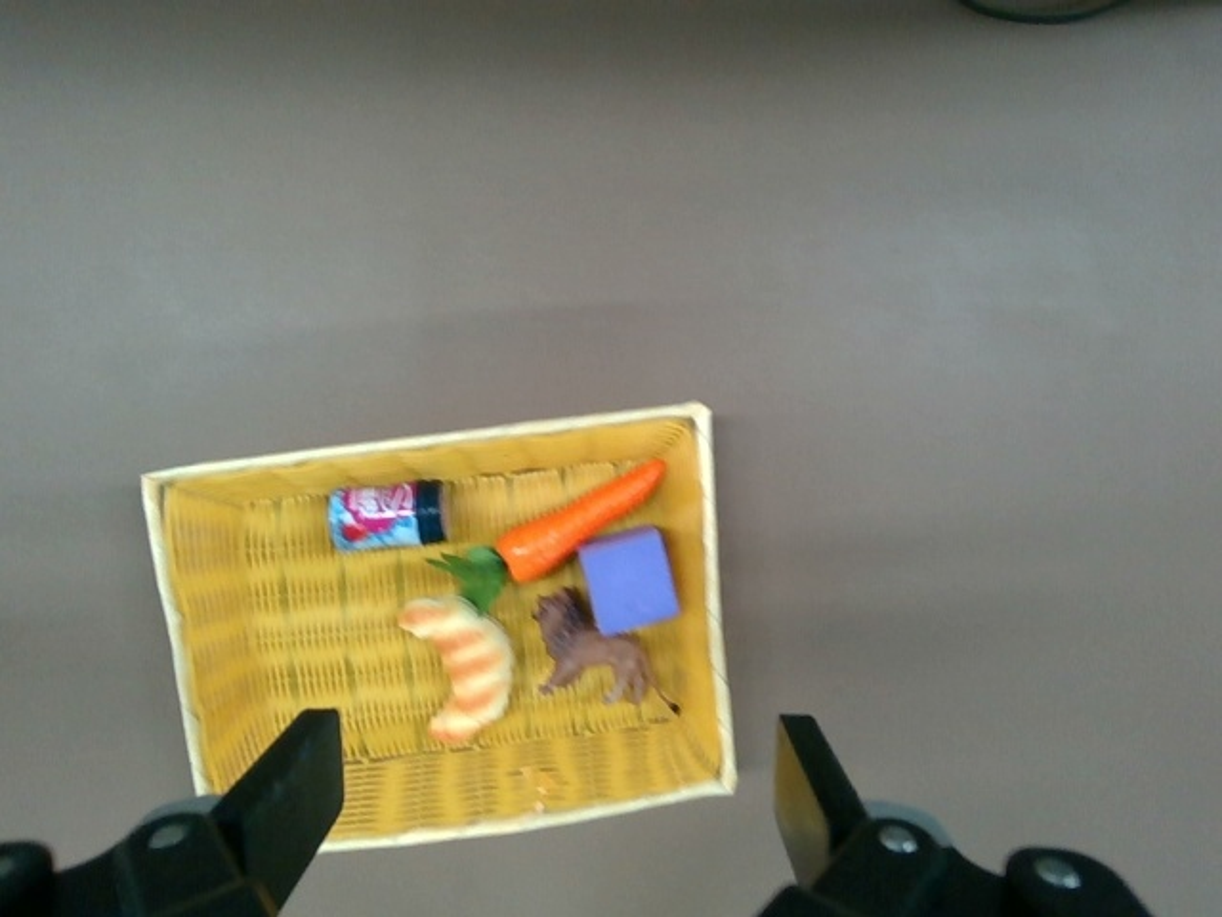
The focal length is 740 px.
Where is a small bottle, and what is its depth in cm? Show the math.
Location: (401, 514)
Edge pixels: (328, 522), (446, 510)
Size in pixels = sqrt((446 - 328)^2 + (522 - 510)^2) = 119 px
True size: about 8.2 cm
Distance from the camera = focal length * true size / size in pixels = 740 * 8.2 / 119 = 51.0 cm
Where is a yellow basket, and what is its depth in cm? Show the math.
Location: (281, 625)
Edge pixels: (177, 670), (719, 602)
Size in pixels = sqrt((719 - 177)^2 + (670 - 602)^2) = 546 px
True size: about 38.5 cm
Distance from the camera = focal length * true size / size in pixels = 740 * 38.5 / 546 = 52.2 cm
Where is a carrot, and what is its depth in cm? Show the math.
Location: (531, 549)
Edge pixels: (507, 562), (654, 489)
Size in pixels = sqrt((654 - 507)^2 + (562 - 489)^2) = 164 px
True size: about 12.3 cm
Distance from the camera = focal length * true size / size in pixels = 740 * 12.3 / 164 = 55.5 cm
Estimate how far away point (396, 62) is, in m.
0.544
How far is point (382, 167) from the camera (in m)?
0.550
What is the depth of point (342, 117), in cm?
54.4
